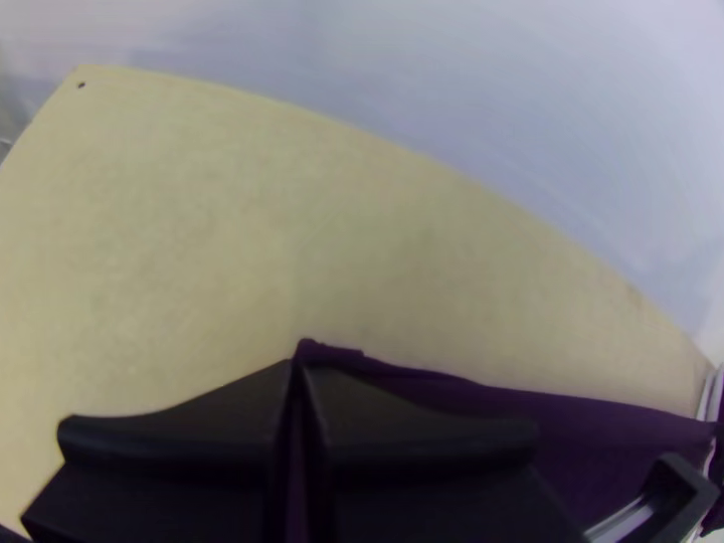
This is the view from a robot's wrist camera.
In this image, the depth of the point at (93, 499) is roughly 3 cm.
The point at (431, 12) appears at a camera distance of 24 cm.
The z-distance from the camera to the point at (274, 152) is 21 cm.
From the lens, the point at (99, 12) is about 23 cm away.
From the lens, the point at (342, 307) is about 19 cm away.
